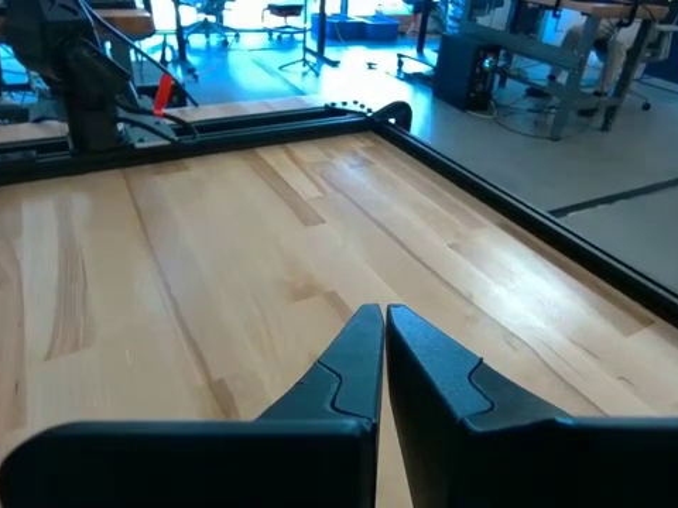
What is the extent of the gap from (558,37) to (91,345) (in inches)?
144.37

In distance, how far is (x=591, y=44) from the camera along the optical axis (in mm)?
2707

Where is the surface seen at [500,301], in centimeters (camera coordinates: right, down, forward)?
(13.5, 3.9, 38.1)

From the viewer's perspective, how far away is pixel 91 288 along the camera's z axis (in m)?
0.36

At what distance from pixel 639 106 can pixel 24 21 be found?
444.6cm

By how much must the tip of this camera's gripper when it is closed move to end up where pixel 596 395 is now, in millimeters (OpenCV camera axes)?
(162, 79, 197)

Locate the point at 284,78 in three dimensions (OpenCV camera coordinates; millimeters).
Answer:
(-422, -1366, 3558)

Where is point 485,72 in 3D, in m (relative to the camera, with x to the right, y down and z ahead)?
(1.047, -1.301, 3.244)

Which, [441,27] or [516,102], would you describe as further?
[441,27]

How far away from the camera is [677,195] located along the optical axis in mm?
2434

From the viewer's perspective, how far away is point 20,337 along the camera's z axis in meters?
0.32

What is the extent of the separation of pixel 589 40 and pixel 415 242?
295.6 cm

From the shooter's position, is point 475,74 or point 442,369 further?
point 475,74

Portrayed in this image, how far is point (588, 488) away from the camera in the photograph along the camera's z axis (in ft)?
0.12

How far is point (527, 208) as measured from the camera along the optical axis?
0.49m

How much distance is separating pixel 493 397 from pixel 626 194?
2.83 metres

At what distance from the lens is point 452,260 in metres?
0.42

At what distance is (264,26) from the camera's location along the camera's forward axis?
14.283ft

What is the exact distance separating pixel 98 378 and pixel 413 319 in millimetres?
270

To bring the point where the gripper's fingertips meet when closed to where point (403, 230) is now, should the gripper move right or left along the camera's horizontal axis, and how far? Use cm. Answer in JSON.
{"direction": "right", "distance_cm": 5.2}

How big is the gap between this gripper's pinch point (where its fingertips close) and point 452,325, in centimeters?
25.9

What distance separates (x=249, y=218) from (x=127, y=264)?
123 millimetres

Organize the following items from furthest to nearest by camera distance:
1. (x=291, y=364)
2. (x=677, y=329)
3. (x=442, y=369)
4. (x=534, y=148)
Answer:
(x=534, y=148), (x=677, y=329), (x=291, y=364), (x=442, y=369)

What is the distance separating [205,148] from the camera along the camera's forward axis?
575 millimetres

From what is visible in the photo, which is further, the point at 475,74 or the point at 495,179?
the point at 475,74

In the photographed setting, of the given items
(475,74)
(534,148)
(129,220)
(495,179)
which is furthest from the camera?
(475,74)

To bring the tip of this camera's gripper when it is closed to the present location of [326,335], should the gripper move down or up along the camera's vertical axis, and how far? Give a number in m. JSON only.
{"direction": "down", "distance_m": 0.042}
